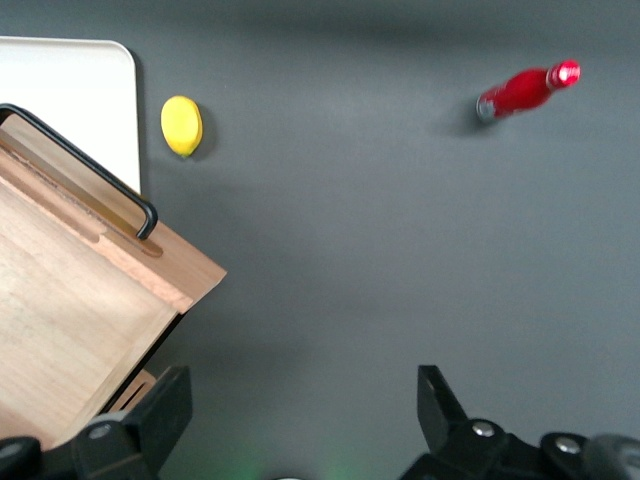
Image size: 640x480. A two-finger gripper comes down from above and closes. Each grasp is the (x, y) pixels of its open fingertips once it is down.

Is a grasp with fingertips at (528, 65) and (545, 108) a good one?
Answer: No

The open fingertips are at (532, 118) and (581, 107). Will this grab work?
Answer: No

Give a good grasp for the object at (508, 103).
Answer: [[542, 59], [557, 102]]

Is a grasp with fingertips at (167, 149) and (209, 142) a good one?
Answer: Yes

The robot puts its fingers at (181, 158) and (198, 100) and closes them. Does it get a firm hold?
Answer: Yes

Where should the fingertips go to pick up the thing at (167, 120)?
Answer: [[158, 127], [213, 126]]

